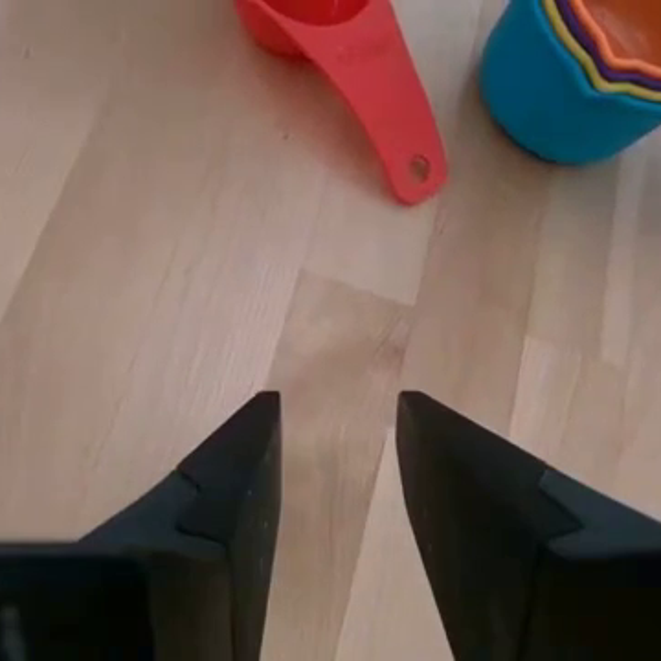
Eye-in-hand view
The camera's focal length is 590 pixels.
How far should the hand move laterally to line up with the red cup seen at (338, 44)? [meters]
0.011 to the right
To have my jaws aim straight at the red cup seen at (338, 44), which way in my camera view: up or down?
up
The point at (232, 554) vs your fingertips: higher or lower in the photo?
lower
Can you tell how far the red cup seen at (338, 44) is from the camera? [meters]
0.225
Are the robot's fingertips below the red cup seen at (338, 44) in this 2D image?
yes
